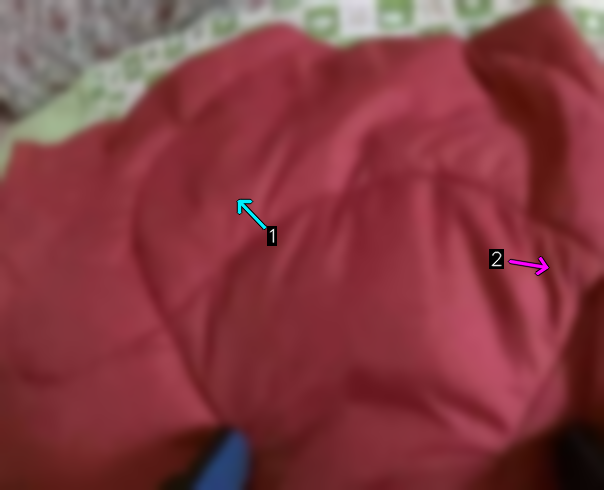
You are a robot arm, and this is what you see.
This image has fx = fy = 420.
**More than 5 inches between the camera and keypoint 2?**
no

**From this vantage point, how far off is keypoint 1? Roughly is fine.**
about 5 inches

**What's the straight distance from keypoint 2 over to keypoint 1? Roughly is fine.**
about 4 inches

